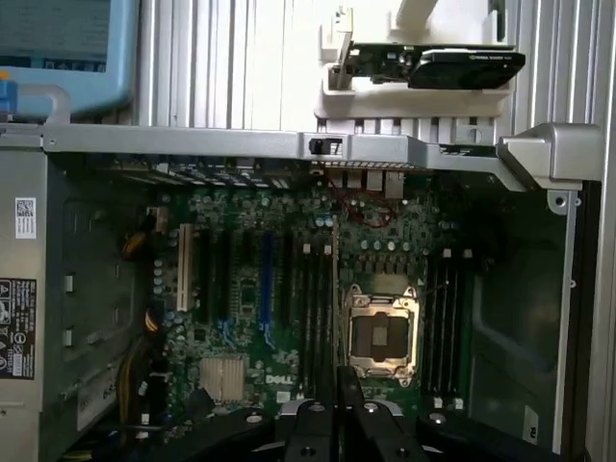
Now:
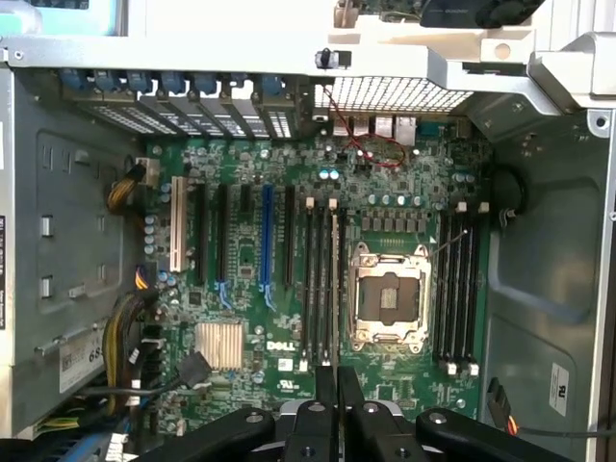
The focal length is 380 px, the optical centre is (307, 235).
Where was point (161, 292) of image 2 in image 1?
[168, 329]
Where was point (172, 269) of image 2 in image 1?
[179, 308]
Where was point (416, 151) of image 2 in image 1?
[404, 201]
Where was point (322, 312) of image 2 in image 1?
[318, 348]
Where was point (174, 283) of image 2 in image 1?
[181, 321]
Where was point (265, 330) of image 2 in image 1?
[264, 365]
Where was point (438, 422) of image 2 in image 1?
on the gripper
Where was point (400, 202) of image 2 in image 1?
[390, 247]
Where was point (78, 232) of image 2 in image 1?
[96, 283]
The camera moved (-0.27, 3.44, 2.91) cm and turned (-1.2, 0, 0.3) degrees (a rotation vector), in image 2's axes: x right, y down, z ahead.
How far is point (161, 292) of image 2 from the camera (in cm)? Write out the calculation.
In image 1: (168, 329)
Lens distortion: small
With the camera's turn undone = (168, 329) rotated by (1.2, 0, -0.3) degrees = (169, 321)
Parallax in y = 321 − 292 = 29 px
Pixels from centre = 321 − 235 = 86 px
Depth = (focal length × move down − pixels from centre × move ahead) / parallax = (380 × 3.44 − 86 × 2.91) / 29 = (1307.2 − 250.26) / 29 = 1056.94 / 29 = 36.4 cm
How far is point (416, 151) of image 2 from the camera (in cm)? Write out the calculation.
In image 1: (404, 201)
Lens distortion: small
With the camera's turn undone = (404, 201) rotated by (1.2, 0, -0.3) degrees = (404, 192)
Parallax in y = 192 − 151 = 41 px
Pixels from centre = 192 − 235 = -43 px
Depth = (focal length × move down − pixels from centre × move ahead) / parallax = (380 × 3.44 − (-43) × 2.91) / 41 = (1307.2 − (-125.13)) / 41 = 1432.33 / 41 = 34.9 cm
